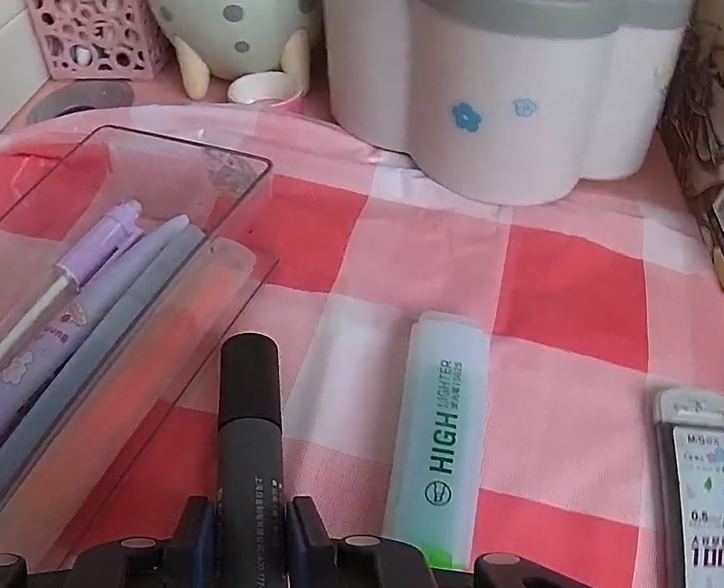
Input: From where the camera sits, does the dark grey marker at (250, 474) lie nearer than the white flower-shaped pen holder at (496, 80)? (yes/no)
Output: yes
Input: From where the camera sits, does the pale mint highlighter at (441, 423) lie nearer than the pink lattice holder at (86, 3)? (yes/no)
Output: yes
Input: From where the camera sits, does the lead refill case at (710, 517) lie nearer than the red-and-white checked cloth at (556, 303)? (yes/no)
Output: yes
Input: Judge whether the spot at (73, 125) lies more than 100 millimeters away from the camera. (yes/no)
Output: yes
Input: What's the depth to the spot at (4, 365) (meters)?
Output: Its depth is about 0.184 meters.
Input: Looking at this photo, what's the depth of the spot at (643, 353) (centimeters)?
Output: Depth: 20.5 centimeters.
